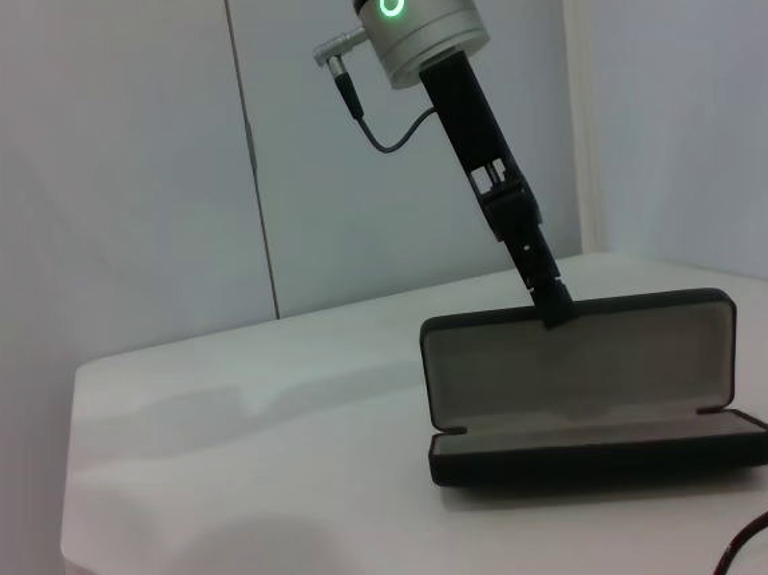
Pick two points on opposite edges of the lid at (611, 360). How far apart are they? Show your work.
Actual size ≈ 15.5 cm
Edges: (427, 380), (733, 348)
Size in pixels = √((733 - 427)² + (380 - 348)²) = 308 px
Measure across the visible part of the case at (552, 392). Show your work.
Actual size ≈ 15.5 cm
Edges: (430, 403), (734, 377)
Size in pixels = √((734 - 430)² + (403 - 377)²) = 305 px
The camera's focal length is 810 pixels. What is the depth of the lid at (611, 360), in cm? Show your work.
Distance = focal length × actual size / size in pixels = 810 × 15.5 / 308 = 40.8 cm
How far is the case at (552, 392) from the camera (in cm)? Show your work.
Distance = focal length × actual size / size in pixels = 810 × 15.5 / 305 = 41.2 cm
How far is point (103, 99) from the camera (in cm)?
72.6
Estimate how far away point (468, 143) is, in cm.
40.1
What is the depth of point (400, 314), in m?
0.777
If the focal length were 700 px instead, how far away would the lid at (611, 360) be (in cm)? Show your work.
Distance = focal length × actual size / size in pixels = 700 × 15.5 / 308 = 35.2 cm
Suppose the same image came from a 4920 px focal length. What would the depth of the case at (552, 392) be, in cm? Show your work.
Distance = focal length × actual size / size in pixels = 4920 × 15.5 / 305 = 250.0 cm
